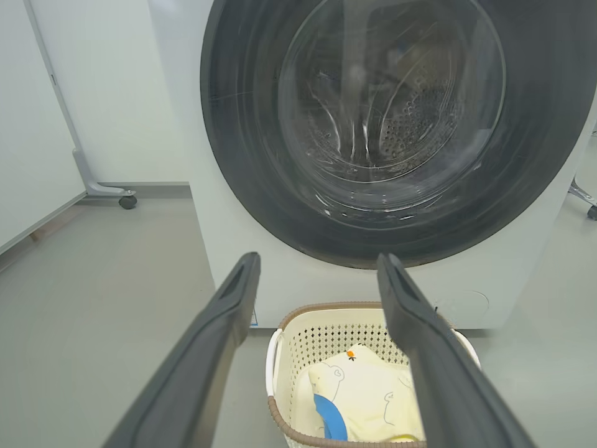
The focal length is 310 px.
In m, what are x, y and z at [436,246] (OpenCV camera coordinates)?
(0.237, 0.040, 0.513)

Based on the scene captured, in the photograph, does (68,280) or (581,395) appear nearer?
(581,395)

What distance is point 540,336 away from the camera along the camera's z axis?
60.9 centimetres

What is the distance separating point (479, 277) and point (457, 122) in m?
0.298

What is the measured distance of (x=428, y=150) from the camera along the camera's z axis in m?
0.494

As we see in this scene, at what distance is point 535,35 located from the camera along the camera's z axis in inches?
13.85

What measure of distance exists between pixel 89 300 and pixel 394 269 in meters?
0.925

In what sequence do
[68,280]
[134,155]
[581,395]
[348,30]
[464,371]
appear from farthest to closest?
[134,155], [68,280], [581,395], [348,30], [464,371]

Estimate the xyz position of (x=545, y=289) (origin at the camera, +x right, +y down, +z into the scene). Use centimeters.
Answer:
(61.0, 16.4, 71.5)

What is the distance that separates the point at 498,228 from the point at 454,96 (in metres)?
0.223

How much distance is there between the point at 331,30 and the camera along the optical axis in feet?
1.302

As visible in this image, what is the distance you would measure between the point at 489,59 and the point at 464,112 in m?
0.078

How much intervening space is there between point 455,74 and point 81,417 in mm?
838

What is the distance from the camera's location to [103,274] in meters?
0.893

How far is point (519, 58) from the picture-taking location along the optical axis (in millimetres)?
374

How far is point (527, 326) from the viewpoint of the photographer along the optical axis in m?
0.632

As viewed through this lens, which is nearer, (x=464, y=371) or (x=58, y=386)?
(x=464, y=371)

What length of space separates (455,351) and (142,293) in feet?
2.879

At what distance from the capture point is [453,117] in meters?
0.458

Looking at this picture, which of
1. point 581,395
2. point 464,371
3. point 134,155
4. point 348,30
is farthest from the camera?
point 134,155

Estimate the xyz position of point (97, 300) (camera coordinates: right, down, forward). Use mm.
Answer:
(-511, 196, 803)

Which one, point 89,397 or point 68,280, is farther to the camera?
point 68,280

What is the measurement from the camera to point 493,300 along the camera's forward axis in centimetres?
58.6
